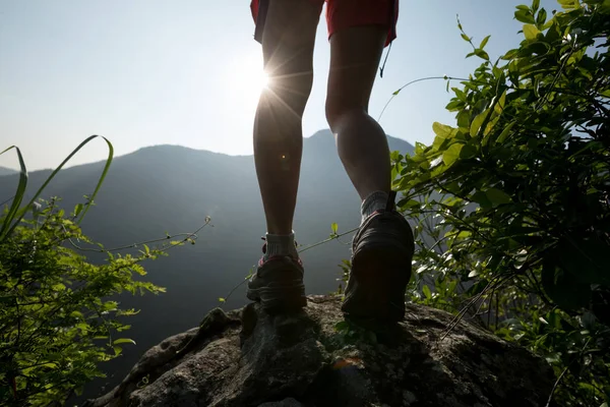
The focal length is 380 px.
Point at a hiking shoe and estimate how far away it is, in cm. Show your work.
Pixel: (380, 267)
Endpoints: (370, 320), (393, 191)
Span in the image = sqrt((393 - 370)**2 + (320 - 191)**2) = 131 px
Actual span ~ 22.8 cm
Distance = focal length * actual span / span in the image = 380 * 22.8 / 131 = 66.1 cm
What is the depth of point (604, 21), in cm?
63.0
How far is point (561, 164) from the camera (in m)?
0.57
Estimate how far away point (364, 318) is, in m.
0.70
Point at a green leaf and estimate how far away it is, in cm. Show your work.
Pixel: (564, 288)
Endpoints: (542, 271), (587, 304)
Span in the image = sqrt((587 - 542)**2 + (304 - 271)**2) = 56 px
Actual span ~ 7.4 cm
Distance = focal length * actual span / span in the image = 380 * 7.4 / 56 = 50.2 cm
